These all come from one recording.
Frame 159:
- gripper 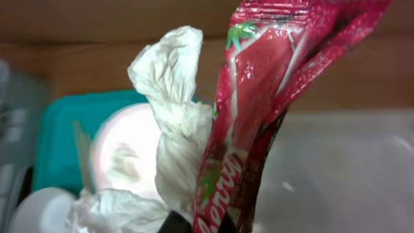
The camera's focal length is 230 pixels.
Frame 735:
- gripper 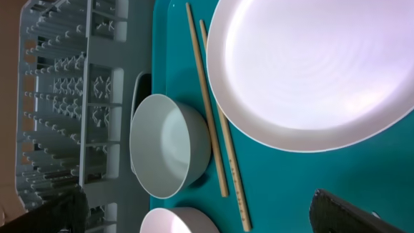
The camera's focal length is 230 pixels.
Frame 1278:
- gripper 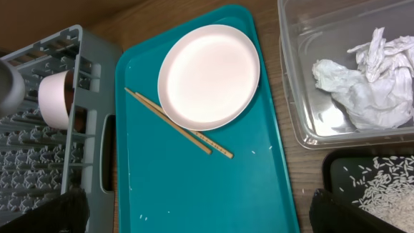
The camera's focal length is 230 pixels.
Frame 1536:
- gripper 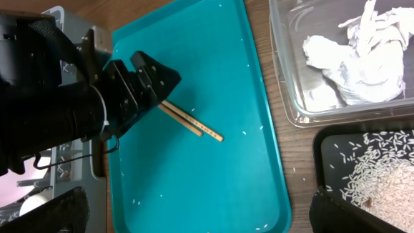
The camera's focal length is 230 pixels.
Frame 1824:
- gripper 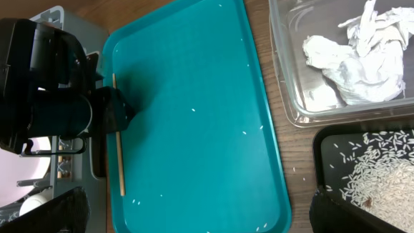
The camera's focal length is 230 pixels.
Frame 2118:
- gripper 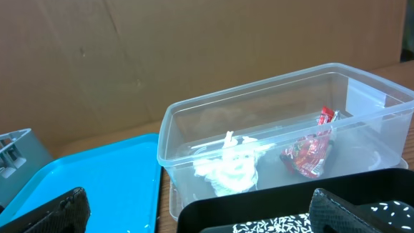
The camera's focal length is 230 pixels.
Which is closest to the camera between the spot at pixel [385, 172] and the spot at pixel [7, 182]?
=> The spot at pixel [385, 172]
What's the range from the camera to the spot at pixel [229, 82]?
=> 609 mm
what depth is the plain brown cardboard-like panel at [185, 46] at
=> 561 mm
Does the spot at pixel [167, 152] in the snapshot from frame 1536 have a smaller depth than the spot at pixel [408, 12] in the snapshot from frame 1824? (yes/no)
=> No
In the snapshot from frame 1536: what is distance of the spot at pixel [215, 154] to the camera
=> 360 mm
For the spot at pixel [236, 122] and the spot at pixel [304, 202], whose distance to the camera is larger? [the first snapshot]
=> The spot at pixel [304, 202]
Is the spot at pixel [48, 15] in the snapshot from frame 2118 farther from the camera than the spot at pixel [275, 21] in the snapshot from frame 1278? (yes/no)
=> Yes
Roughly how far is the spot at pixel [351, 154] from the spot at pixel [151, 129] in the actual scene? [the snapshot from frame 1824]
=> 306 mm
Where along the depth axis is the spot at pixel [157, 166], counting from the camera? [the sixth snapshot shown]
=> 445 mm
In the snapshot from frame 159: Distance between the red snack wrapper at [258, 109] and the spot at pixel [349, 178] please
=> 363 mm
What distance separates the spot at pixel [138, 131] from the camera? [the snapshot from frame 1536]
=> 426 mm
